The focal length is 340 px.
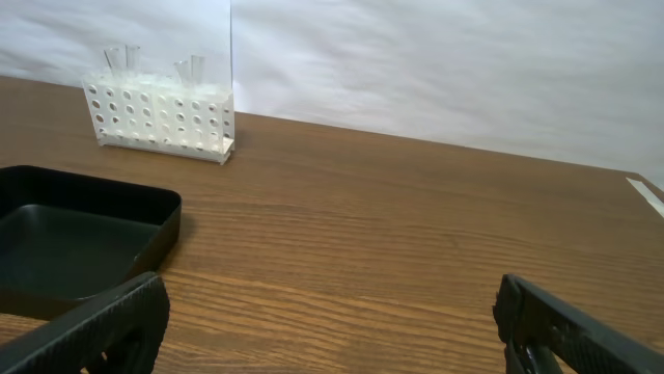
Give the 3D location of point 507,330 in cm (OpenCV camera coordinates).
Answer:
(4.8, 3.8, 9.1)

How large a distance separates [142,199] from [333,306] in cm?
21.3

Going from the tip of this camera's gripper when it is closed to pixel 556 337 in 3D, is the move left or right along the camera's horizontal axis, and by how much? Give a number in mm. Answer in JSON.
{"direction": "right", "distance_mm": 48}

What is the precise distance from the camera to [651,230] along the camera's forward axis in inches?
18.77

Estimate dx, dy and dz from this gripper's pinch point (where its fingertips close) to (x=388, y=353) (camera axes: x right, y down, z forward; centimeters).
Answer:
(4.6, 9.8, 16.8)

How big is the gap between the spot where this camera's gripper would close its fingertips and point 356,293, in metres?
0.224

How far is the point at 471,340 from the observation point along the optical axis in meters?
0.288

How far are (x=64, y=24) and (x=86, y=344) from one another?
2.310 feet

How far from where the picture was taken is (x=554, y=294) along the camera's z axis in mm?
346

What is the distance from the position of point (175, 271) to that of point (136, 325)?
24.2 cm

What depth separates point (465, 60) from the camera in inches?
21.50

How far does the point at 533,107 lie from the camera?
1.903ft

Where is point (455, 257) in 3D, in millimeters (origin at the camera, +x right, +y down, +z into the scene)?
(139, 74, 375)

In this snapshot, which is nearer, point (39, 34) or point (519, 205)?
point (519, 205)

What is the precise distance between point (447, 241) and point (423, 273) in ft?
0.226

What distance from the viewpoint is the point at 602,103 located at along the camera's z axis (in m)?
0.568

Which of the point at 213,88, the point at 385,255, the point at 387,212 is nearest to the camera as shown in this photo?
the point at 385,255

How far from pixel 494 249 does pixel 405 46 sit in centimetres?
34.2

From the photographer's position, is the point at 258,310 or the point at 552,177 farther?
the point at 552,177

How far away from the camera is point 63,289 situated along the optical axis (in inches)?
10.80

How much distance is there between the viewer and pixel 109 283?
0.285m

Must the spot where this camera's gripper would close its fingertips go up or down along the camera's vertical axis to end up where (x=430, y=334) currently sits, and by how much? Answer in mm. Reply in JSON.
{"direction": "down", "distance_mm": 91}

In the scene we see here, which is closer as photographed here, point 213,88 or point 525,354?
point 525,354

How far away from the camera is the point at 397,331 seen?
28.5 cm

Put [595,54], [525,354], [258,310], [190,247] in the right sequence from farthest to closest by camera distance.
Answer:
[595,54] > [190,247] > [258,310] > [525,354]

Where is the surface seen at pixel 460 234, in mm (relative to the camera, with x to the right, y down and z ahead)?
(157, 53, 410)

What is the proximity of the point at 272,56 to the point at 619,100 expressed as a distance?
1.925 ft
